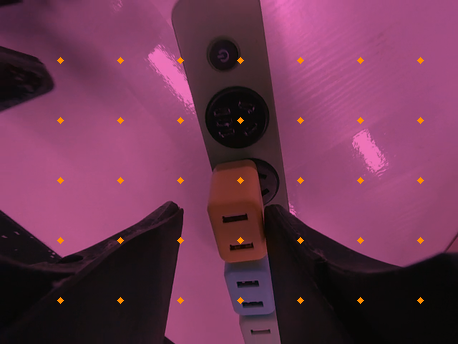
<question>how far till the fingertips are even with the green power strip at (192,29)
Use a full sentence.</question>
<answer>Along the tool axis, the green power strip at (192,29) sits beyond the tool tip by 0.063 m.</answer>
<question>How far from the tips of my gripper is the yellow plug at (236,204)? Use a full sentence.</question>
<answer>From the fingertips, the distance to the yellow plug at (236,204) comes to 0.016 m.</answer>
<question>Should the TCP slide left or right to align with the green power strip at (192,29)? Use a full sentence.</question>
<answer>To reach the green power strip at (192,29), the hand has to go left.</answer>
